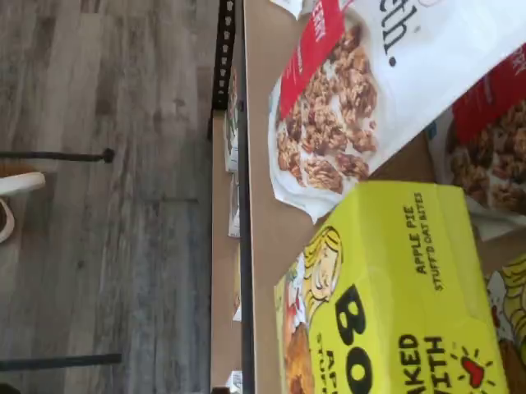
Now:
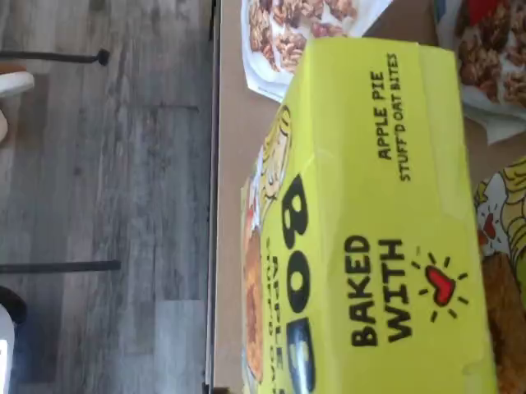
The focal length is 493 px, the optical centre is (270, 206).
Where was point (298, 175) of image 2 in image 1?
[353, 285]
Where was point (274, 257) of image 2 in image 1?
[329, 351]
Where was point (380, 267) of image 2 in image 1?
[427, 359]
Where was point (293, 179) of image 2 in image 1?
[348, 288]
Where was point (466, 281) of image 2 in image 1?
[492, 368]
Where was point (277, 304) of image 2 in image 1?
[335, 392]
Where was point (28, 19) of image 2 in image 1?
[37, 122]
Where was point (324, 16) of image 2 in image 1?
[347, 149]
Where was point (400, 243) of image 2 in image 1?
[440, 339]
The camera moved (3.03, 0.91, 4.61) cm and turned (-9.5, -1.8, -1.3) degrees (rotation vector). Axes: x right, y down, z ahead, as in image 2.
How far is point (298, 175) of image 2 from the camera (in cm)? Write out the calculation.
In image 1: (353, 285)
Lens distortion: small
Without the rotation = (353, 285) rotated by (9.5, 1.8, 1.3) degrees = (367, 205)
Parallax in x = 367 − 298 = 69 px
Pixels from centre = 367 − 270 = 97 px
Depth = (focal length × move right − pixels from centre × move ahead) / parallax = (493 × 3.03 − 97 × 4.61) / 69 = (1493.79 − 447.17) / 69 = 1046.62 / 69 = 15.2 cm
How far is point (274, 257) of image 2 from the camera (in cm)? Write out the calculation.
In image 1: (329, 351)
Lens distortion: small
Without the rotation = (329, 351) rotated by (9.5, 1.8, 1.3) degrees = (340, 267)
Parallax in x = 340 − 274 = 66 px
Pixels from centre = 340 − 270 = 70 px
Depth = (focal length × move right − pixels from centre × move ahead) / parallax = (493 × 3.03 − 70 × 4.61) / 66 = (1493.79 − 322.7) / 66 = 1171.09 / 66 = 17.7 cm
